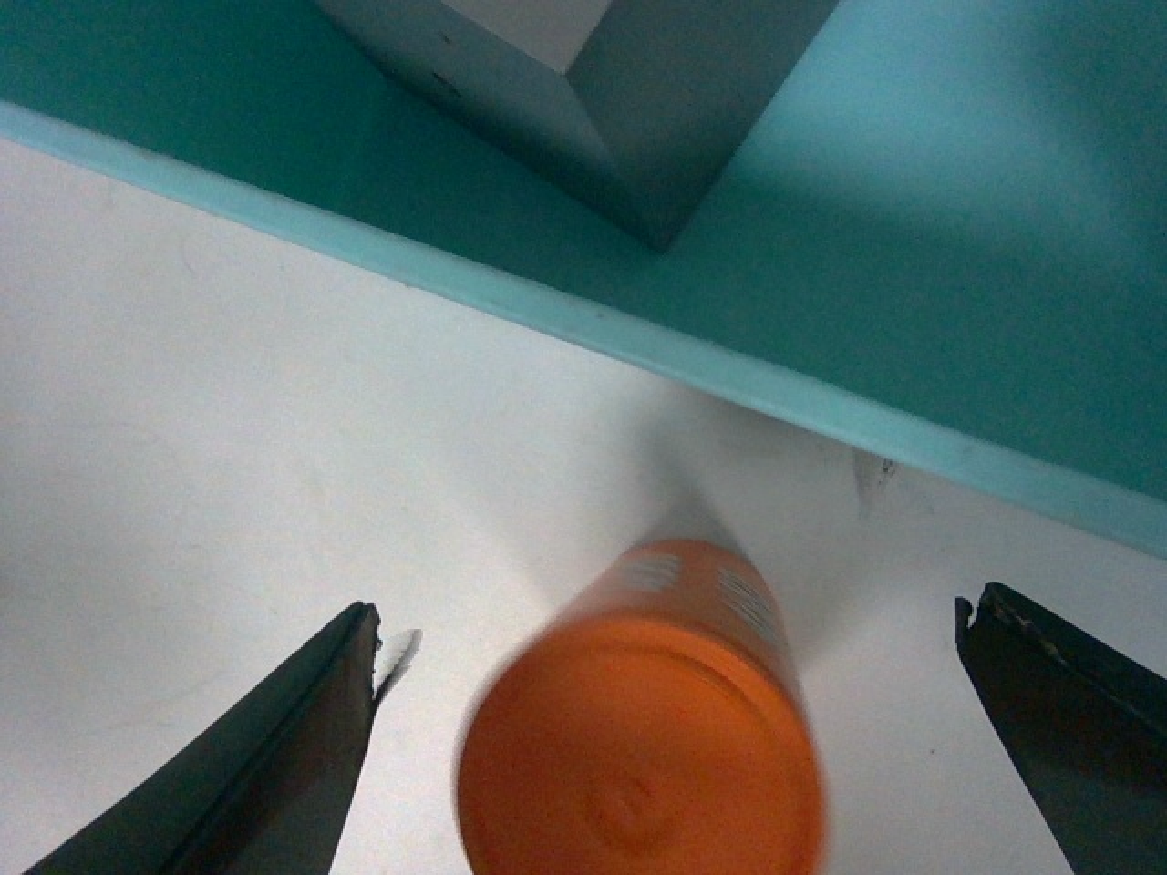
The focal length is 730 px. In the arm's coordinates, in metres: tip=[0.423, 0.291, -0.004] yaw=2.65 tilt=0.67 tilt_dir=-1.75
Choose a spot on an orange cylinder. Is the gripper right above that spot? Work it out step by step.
Orange cylinder: at (642, 746)
Where the gripper would land: (642, 608)
Error right in the picture ≈ 0.002 m
Error up in the picture ≈ -0.015 m
Picture right, in the arm's axes = (cos(yaw), sin(yaw)) = (cos(2.65), sin(2.65)) = (-0.882, 0.472)
Picture up, in the arm's axes = (-sin(yaw), cos(yaw)) = (-0.472, -0.882)
Move = error right · picture right + error up · picture up = 0.002 · (-0.882, 0.472) + (-0.015) · (-0.472, -0.882) = (0.005, 0.014) m
Target = tip + move = (0.423, 0.291) + (0.005, 0.014) = (0.428, 0.305) m
Distance to move = √(0.005² + 0.014²) = 0.015 m
Lined up (within 0.02 m)? 0.015 < 0.02, so yes
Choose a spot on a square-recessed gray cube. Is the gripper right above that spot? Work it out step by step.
Square-recessed gray cube: at (626, 99)
Where the gripper would land: (642, 608)
Error right in the picture ≈ -0.002 m
Error up in the picture ≈ 0.074 m
Picture right, in the arm's axes = (cos(yaw), sin(yaw)) = (cos(2.65), sin(2.65)) = (-0.882, 0.472)
Picture up, in the arm's axes = (-sin(yaw), cos(yaw)) = (-0.472, -0.882)
Move = error right · picture right + error up · picture up = -0.002 · (-0.882, 0.472) + 0.074 · (-0.472, -0.882) = (-0.033, -0.066) m
Target = tip + move = (0.423, 0.291) + (-0.033, -0.066) = (0.390, 0.225) m
Distance to move = √((-0.033)² + (-0.066)²) = 0.074 m
Lined up (within 0.02 m)? 0.074 ≥ 0.02, so no
